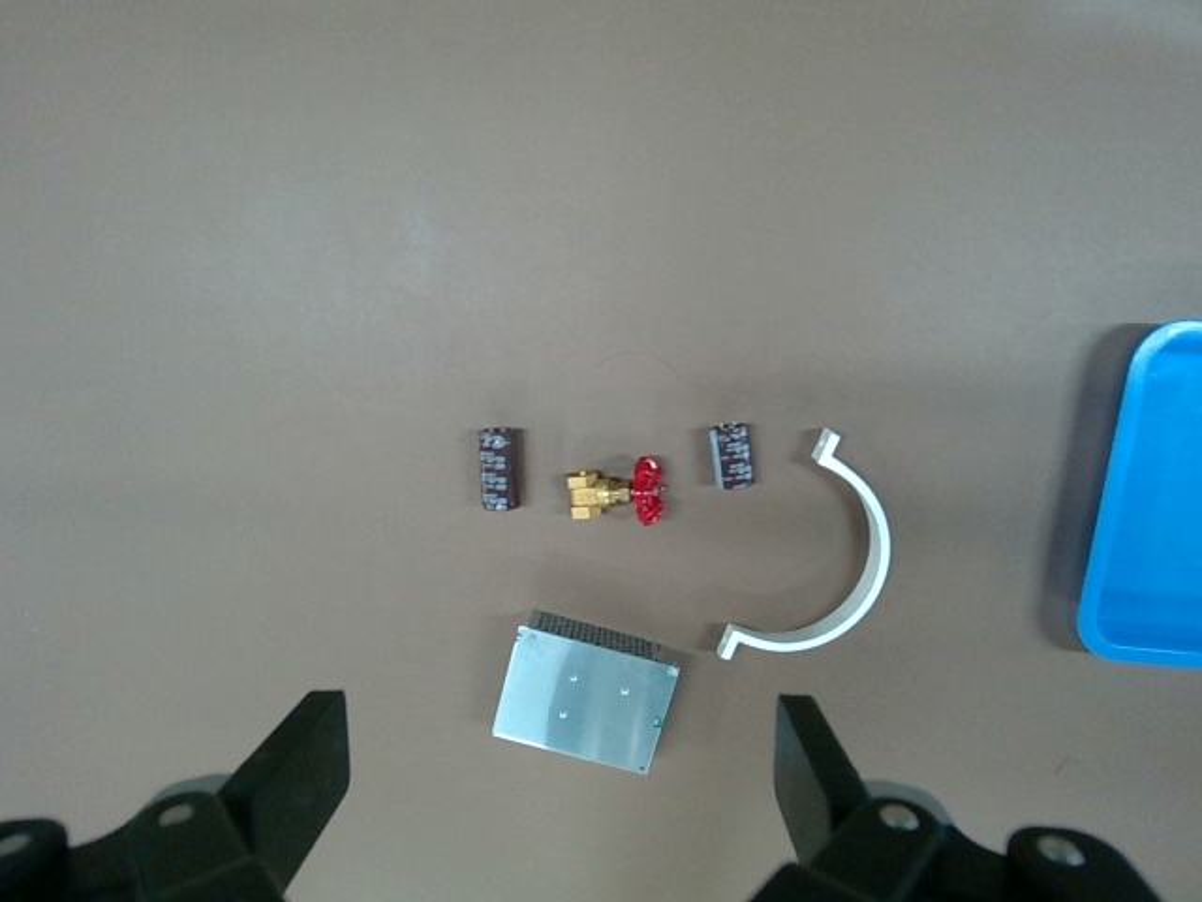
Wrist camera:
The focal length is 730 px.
need width of the silver box
I need it in cm. Roughly is fine. Answer: 13 cm
